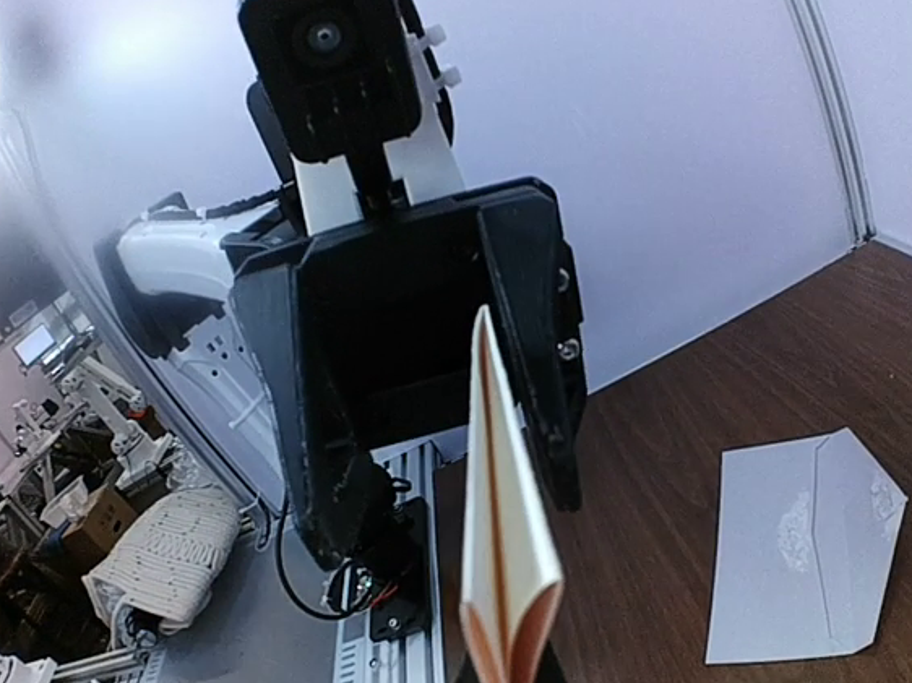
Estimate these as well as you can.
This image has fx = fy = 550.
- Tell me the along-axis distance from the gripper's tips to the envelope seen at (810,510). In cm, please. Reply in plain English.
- 24.7 centimeters forward.
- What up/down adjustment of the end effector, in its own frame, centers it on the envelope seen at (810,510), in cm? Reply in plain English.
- It's 19.9 centimeters down in the gripper's frame.
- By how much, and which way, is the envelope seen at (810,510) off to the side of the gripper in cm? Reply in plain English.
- Just about 25.8 centimeters to the right.
